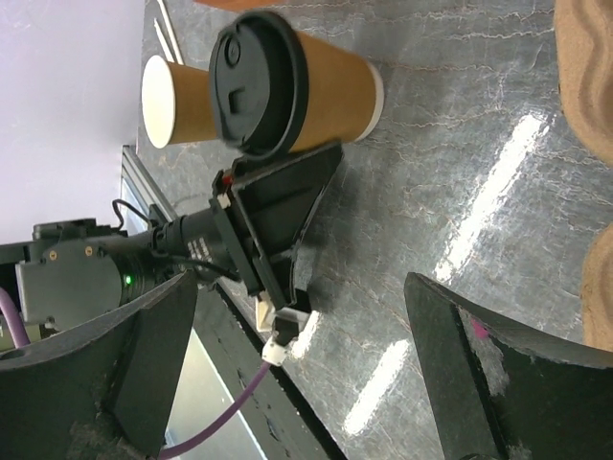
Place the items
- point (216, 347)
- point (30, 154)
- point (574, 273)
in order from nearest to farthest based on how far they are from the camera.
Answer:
point (574, 273)
point (216, 347)
point (30, 154)

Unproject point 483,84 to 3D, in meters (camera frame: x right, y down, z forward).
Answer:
(0.105, -0.086, 0.218)

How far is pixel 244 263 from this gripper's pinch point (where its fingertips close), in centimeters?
13.2

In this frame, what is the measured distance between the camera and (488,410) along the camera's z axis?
84 mm

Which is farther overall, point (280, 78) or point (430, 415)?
point (430, 415)

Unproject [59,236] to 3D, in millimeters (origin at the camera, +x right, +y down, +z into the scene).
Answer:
(-195, 4, 295)

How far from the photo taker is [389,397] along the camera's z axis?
0.304m

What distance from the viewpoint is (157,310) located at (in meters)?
0.111

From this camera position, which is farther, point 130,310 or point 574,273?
point 574,273

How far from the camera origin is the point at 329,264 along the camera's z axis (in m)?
0.340

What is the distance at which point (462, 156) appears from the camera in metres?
0.233

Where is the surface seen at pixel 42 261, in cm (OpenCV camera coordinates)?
(-15.5, 1.8, 21.9)

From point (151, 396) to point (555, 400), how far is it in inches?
3.88

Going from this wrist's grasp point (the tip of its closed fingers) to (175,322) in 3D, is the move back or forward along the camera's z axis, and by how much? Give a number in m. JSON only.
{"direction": "back", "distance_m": 0.023}

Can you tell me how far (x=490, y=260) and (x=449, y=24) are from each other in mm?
147

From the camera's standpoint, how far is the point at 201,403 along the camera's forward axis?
0.631 metres

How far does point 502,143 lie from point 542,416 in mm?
185

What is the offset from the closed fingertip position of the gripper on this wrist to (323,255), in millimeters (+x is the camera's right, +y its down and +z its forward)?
(19, 2, 197)

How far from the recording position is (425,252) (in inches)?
10.33

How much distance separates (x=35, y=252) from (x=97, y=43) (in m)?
0.551

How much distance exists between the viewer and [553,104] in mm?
193

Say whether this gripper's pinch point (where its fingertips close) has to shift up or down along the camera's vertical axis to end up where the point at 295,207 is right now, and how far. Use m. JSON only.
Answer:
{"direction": "up", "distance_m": 0.037}

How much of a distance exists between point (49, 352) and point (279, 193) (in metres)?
0.193

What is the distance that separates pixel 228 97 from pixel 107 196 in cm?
73.9

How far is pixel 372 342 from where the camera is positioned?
0.312 meters

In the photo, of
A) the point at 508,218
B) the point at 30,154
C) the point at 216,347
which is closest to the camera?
the point at 508,218

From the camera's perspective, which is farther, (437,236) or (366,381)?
(366,381)
